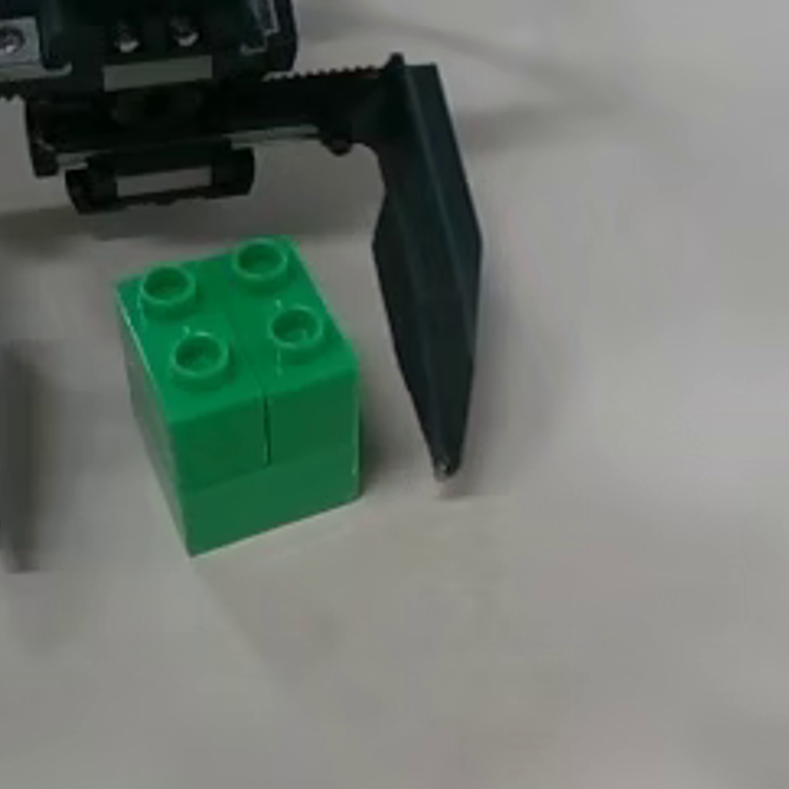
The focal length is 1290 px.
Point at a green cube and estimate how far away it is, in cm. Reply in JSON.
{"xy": [239, 383], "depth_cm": 19.2}
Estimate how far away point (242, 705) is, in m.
0.19
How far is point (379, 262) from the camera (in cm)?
23.4
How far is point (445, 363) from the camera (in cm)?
21.5
